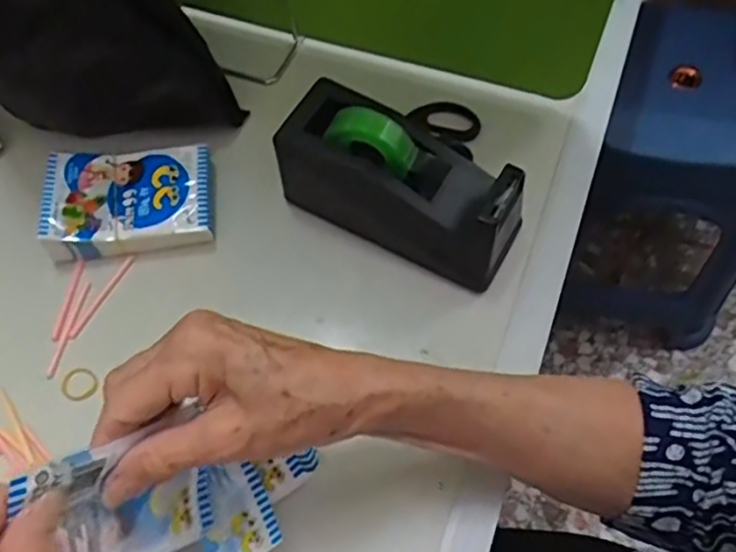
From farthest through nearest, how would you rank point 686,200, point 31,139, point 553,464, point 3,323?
point 686,200
point 3,323
point 31,139
point 553,464

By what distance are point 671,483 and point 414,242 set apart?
0.19 m

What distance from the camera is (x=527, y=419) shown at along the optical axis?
0.32 meters

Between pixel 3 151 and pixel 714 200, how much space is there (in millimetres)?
747

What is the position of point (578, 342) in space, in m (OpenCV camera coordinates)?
(0.344, 0.108, 1.100)

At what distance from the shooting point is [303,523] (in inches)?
15.50

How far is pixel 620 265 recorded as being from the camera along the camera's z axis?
3.821ft

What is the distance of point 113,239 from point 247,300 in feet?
0.32

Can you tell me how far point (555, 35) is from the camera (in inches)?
20.83

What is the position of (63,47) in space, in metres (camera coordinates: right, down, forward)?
(-0.188, -0.141, 0.415)

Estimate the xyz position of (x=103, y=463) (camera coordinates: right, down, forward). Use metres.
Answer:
(-0.108, 0.077, 0.277)

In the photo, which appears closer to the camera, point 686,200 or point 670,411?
point 670,411

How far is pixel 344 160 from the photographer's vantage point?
0.40 m

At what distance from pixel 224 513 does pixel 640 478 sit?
8.29 inches

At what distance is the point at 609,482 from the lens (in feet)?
1.08

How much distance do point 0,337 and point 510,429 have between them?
0.43m

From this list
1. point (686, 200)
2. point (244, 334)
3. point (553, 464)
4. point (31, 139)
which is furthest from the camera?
point (686, 200)

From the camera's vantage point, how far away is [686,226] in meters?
1.23

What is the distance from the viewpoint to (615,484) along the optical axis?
12.95 inches

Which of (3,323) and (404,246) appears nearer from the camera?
(404,246)

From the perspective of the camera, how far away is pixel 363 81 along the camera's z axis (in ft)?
1.69

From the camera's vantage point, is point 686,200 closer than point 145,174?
No
